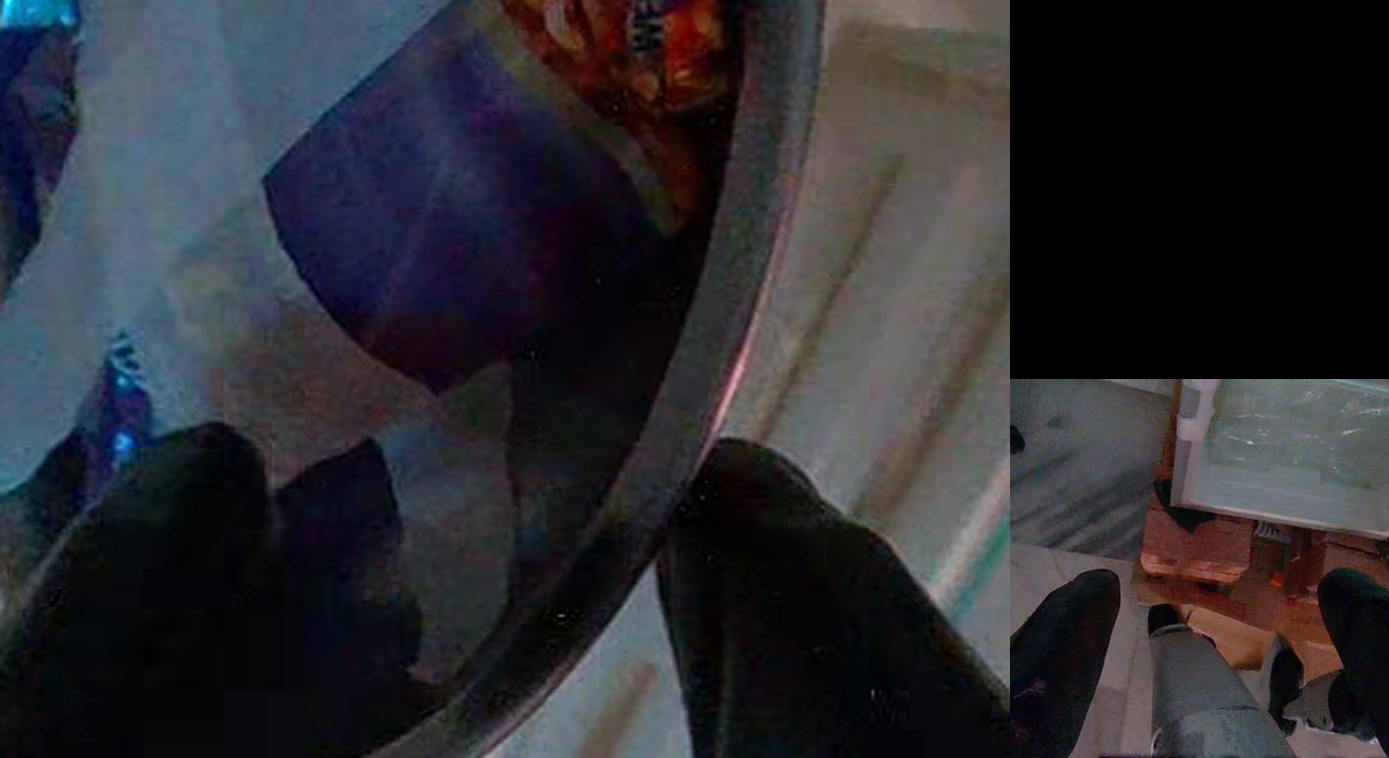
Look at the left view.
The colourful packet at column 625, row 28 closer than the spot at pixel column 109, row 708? No.
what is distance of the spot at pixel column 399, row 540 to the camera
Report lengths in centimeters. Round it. 10 centimeters.
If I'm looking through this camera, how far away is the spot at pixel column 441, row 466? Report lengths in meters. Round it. 0.10 meters.
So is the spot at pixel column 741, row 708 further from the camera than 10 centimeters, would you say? No.
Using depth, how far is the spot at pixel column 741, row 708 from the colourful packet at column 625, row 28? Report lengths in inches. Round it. 2 inches.
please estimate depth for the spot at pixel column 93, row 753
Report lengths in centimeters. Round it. 6 centimeters.
